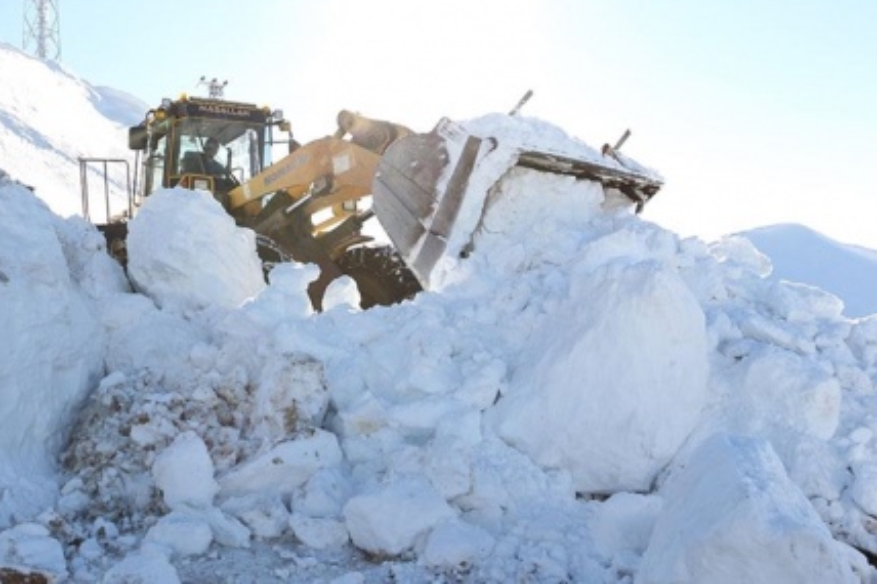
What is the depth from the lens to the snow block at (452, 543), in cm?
344.3
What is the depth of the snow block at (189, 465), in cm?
393.8
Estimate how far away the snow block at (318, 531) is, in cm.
369.7
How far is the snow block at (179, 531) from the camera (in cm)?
360.7
